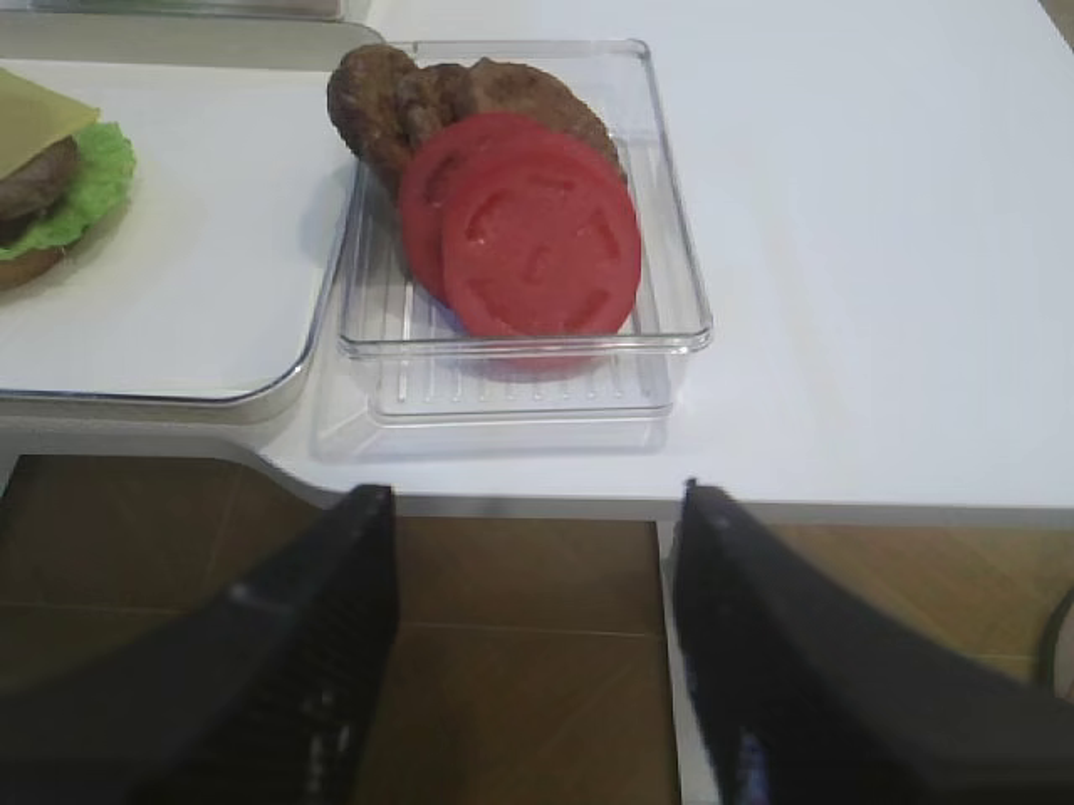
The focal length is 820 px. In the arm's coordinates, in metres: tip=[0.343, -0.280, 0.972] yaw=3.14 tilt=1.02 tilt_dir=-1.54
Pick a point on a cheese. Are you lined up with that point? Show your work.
Cheese: pixel (39, 116)
Going straight down, the gripper lands at: (564, 763)
Gap right in the image ≈ -0.216 m
Gap up in the image ≈ 0.246 m
Image right, in the arm's axes = (cos(yaw), sin(yaw)) = (cos(3.14), sin(3.14)) = (-1.000, 0.002)
Image up, in the arm's axes = (-sin(yaw), cos(yaw)) = (-0.002, -1.000)
Move = gap right × image right + gap up × image up = -0.216 × (-1.000, 0.002) + 0.246 × (-0.002, -1.000) = (0.216, -0.246) m
Goal = tip + move = (0.343, -0.280) + (0.216, -0.246) = (0.559, -0.526) m
Distance to move = √(0.216² + (-0.246)²) = 0.327 m
Lined up (within 0.02 m)? 0.327 ≥ 0.02, so no
